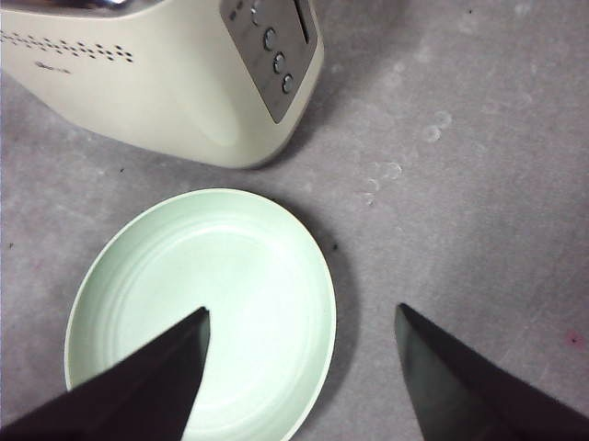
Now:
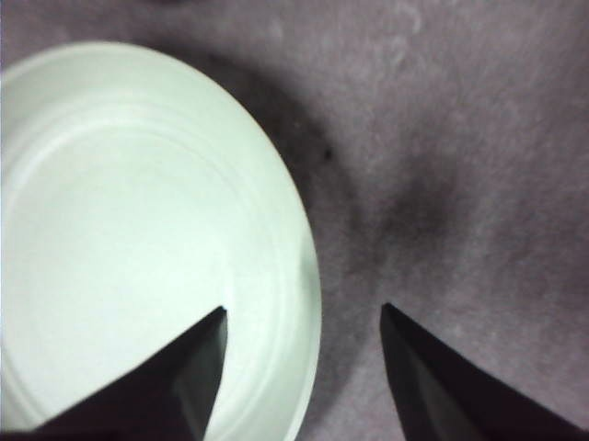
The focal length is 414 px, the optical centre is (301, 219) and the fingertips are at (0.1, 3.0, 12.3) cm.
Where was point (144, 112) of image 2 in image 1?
[233, 224]
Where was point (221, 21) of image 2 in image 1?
[279, 182]
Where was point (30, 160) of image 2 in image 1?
[159, 250]
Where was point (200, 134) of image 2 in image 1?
[265, 233]
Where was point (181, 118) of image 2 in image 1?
[256, 225]
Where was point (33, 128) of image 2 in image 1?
[166, 232]
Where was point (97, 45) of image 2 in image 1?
[207, 189]
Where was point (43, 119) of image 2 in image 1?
[173, 228]
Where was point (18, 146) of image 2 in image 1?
[154, 242]
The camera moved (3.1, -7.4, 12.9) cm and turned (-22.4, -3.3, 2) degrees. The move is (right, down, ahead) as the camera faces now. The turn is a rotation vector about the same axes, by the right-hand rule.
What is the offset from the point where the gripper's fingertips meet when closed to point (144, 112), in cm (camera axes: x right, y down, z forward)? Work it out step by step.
Match in image 1: (233, 224)
Lens distortion: small
With the camera's turn undone = (233, 224) rotated by (22.4, 3.3, -2) degrees = (251, 57)
Disparity in x = 251 - 144 = 107 px
Pixels from centre = 251 - 301 = -50 px
Depth = (focal length × move right - pixels from centre × move ahead) / disparity = (414 × 3.1 - (-50) × 12.9) / 107 = (1283.4 - (-645)) / 107 = 1928.4 / 107 = 18.0 cm
Right of the camera = (x - centre x) × depth / focal length = (144 - 301) × 18.0 / 414 = -6.8 cm
Down from the camera = (y - centre y) × depth / focal length = (112 - 219) × 18.0 / 414 = -4.7 cm
From the fingertips = (right, down, depth) - fingertips = (-6.8, -4.7, 18.0) - (0.1, 3.0, 12.3) = (-6.9, -7.7, 5.7) cm
Would the fingertips close on that exact spot? no
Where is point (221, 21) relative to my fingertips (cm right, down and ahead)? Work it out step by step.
Match in image 1: (279, 182)
Lens distortion: small
With the camera's turn undone = (279, 182) rotated by (22.4, 3.3, -2) degrees = (297, 4)
Disparity in x = 297 - 221 = 76 px
Pixels from centre = 297 - 301 = -4 px
Depth = (focal length × move right - pixels from centre × move ahead) / disparity = (414 × 3.1 - (-4) × 12.9) / 76 = (1283.4 - (-51.6)) / 76 = 1335 / 76 = 17.6 cm
Right of the camera = (x - centre x) × depth / focal length = (221 - 301) × 17.6 / 414 = -3.4 cm
Down from the camera = (y - centre y) × depth / focal length = (21 - 219) × 17.6 / 414 = -8.4 cm
From the fingertips = (right, down, depth) - fingertips = (-3.4, -8.4, 17.6) - (0.1, 3.0, 12.3) = (-3.5, -11.4, 5.3) cm
Would the fingertips close on that exact spot? no
